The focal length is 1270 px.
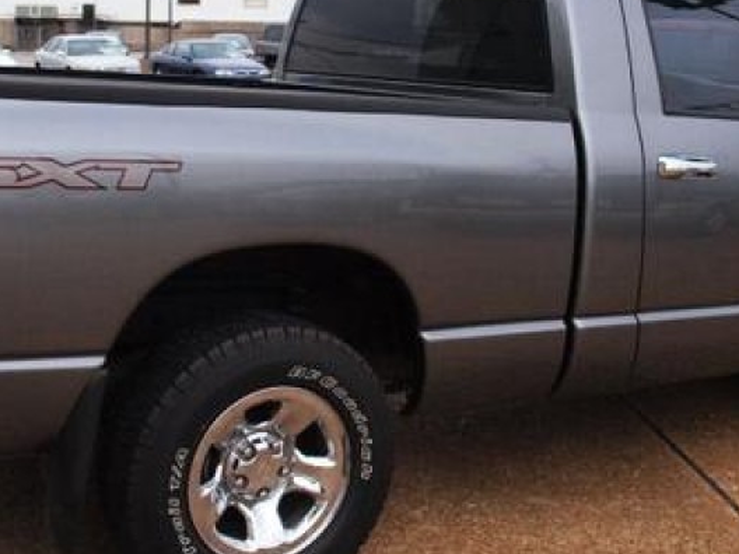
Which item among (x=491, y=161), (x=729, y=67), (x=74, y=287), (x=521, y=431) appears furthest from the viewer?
(x=521, y=431)

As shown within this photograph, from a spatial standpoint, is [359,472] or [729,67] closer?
[359,472]

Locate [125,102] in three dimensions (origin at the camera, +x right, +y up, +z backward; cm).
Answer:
(-58, 41, -300)

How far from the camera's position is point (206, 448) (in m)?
3.18

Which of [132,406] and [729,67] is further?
[729,67]

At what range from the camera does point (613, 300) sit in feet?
12.6

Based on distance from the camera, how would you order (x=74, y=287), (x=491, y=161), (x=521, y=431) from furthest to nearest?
(x=521, y=431), (x=491, y=161), (x=74, y=287)

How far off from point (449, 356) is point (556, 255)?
43 centimetres

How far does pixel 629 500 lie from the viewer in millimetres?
4267

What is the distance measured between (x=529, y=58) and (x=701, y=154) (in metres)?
0.61

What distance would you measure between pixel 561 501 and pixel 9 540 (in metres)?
1.78

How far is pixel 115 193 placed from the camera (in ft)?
9.58

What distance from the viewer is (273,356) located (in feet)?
10.5

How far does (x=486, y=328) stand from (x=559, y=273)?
28 centimetres

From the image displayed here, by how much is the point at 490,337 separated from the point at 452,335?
0.42 feet

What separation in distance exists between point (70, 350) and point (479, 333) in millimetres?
1191

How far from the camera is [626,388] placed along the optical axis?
160 inches

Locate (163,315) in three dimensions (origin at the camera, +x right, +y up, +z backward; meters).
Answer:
(-0.55, -0.10, -3.40)

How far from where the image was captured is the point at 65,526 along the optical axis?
3190 mm

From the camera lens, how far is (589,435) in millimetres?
4921

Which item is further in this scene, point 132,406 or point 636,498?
point 636,498

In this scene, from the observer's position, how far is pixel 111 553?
3.77 metres

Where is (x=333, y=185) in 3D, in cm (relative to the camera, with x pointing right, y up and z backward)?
(-9, 24, -325)
